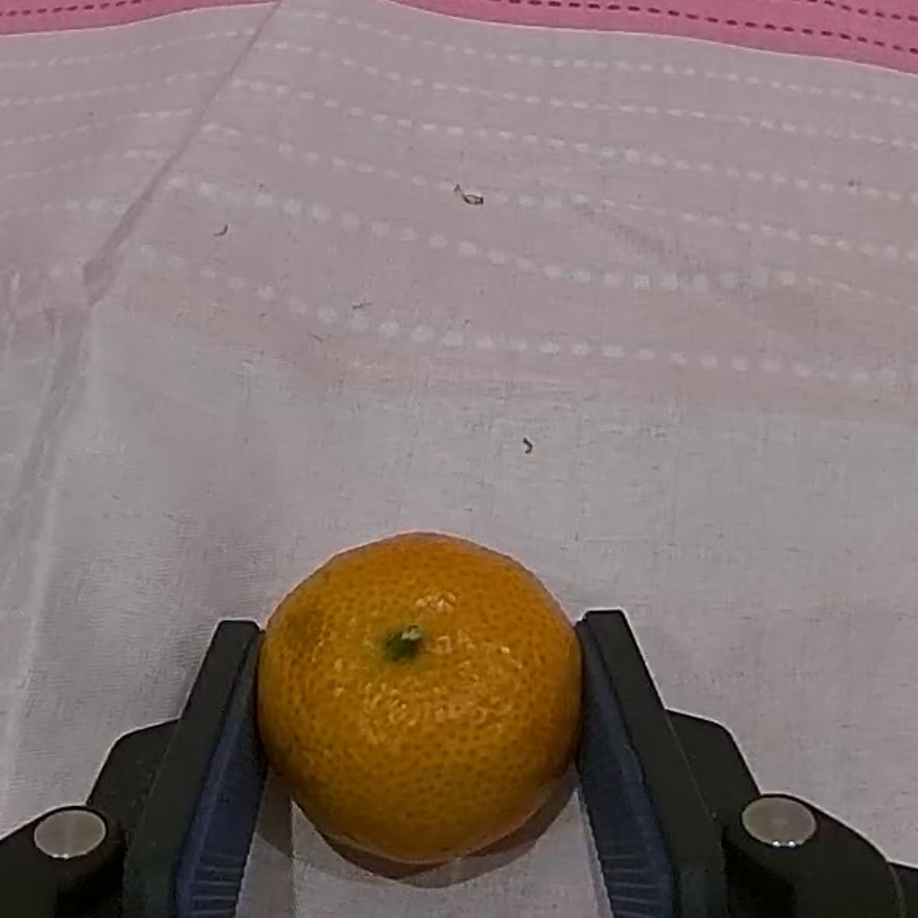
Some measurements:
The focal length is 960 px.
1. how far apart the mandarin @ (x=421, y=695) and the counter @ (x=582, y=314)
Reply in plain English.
The straight-line distance between the mandarin @ (x=421, y=695) and the counter @ (x=582, y=314) is 0.091 metres.
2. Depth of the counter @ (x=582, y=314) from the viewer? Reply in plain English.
The distance between the camera and the counter @ (x=582, y=314) comes out to 0.170 metres.
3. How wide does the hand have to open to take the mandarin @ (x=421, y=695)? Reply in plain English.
The mandarin @ (x=421, y=695) is roughly 0.036 metres across.
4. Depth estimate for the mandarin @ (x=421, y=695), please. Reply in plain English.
Along the camera's viewing axis, the mandarin @ (x=421, y=695) is 0.097 metres out.
